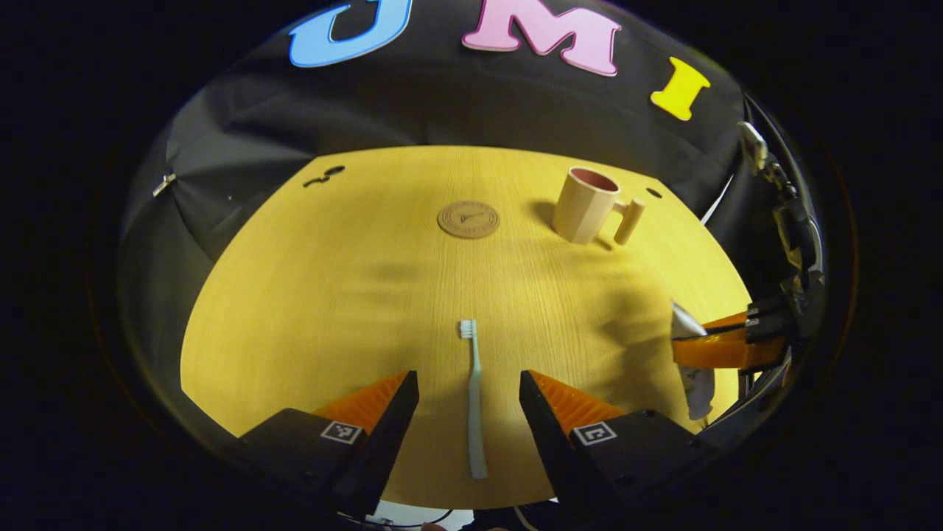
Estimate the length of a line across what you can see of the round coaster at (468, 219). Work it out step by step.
Real span ~ 9.3 cm
Edges: (437, 220), (499, 220)
Span in the image = 499 - 437 = 62 px
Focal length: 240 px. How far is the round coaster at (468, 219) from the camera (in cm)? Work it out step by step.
Distance = focal length * real span / span in the image = 240 * 9.3 / 62 = 36.0 cm
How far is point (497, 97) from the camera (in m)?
0.396
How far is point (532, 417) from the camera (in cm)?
10.1
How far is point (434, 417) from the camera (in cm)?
16.4
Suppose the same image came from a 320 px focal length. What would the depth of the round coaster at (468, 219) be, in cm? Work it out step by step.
Distance = focal length * real span / span in the image = 320 * 9.3 / 62 = 48.0 cm
